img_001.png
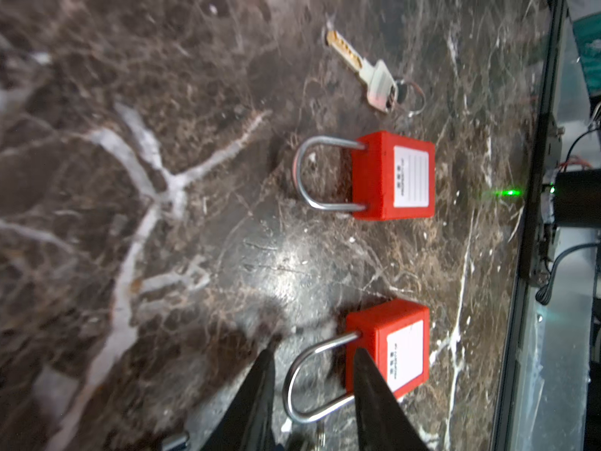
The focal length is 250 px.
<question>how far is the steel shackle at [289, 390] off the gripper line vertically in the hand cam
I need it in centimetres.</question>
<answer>Down: 1.8 cm.</answer>
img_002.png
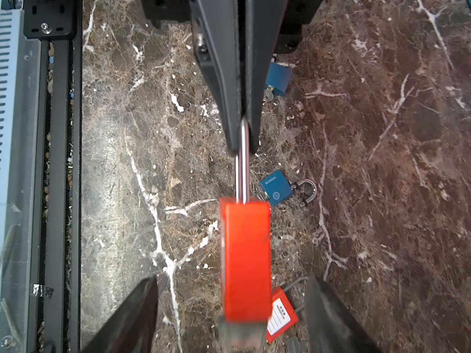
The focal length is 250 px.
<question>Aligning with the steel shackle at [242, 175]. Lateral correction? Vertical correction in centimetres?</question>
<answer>Right: 0.8 cm, then up: 2.6 cm.</answer>
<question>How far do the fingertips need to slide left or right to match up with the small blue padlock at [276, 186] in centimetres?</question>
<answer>Right: 7.0 cm.</answer>
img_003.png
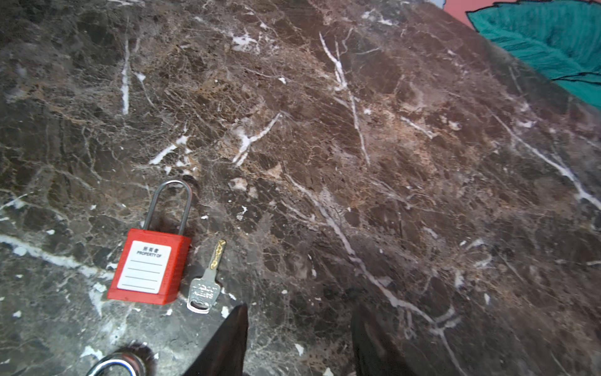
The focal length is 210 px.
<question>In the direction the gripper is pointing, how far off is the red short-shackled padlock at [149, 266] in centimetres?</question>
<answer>5.2 cm.</answer>
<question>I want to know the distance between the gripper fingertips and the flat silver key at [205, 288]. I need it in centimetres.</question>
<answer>10.7 cm.</answer>
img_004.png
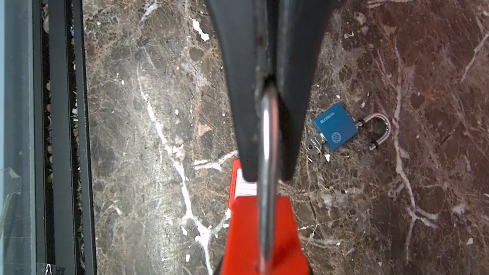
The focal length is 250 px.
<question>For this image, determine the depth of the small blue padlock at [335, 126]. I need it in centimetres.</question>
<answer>26.2 cm.</answer>
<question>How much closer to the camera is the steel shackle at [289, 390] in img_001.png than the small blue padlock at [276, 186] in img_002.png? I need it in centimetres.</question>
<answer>24.5 cm.</answer>
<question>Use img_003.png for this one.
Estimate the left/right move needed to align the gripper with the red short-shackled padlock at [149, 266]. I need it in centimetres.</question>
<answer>Left: 10.4 cm.</answer>
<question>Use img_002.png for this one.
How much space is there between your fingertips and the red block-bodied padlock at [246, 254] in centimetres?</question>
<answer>1.6 cm.</answer>
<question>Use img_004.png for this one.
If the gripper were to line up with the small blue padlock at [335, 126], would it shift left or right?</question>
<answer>Right.</answer>
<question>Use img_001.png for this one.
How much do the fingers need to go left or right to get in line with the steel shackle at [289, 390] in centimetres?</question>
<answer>Left: 0.8 cm.</answer>
